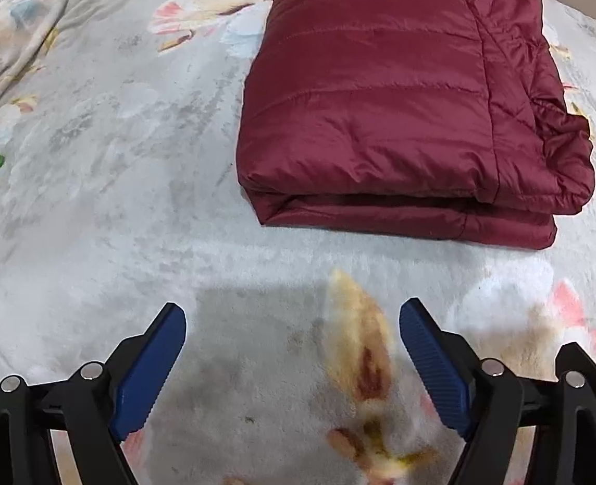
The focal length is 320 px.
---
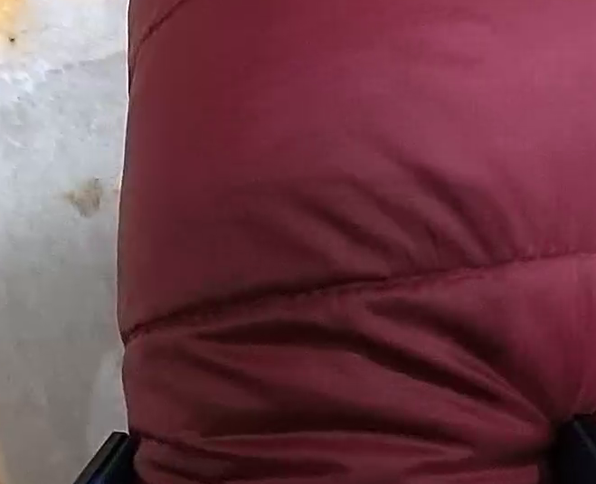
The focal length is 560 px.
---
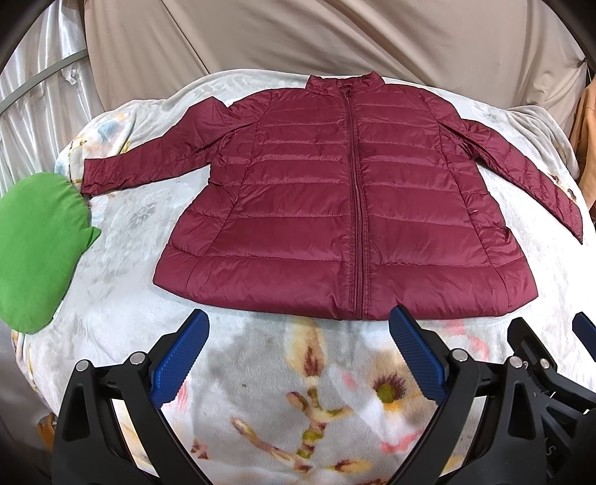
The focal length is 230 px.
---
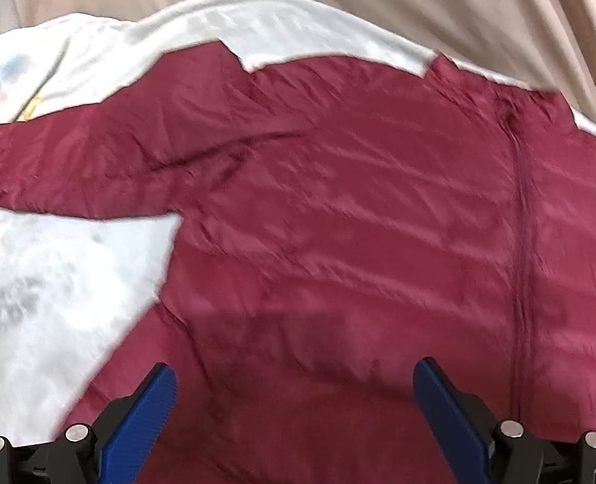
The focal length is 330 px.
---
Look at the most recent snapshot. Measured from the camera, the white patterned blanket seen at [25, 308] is 197 millimetres away.
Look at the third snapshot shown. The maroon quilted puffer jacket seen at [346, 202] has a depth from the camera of 286 millimetres.
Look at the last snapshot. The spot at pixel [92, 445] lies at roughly 59 millimetres from the camera.
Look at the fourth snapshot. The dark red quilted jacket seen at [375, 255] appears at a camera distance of 211 millimetres.
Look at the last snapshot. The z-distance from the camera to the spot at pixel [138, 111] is 277 millimetres.
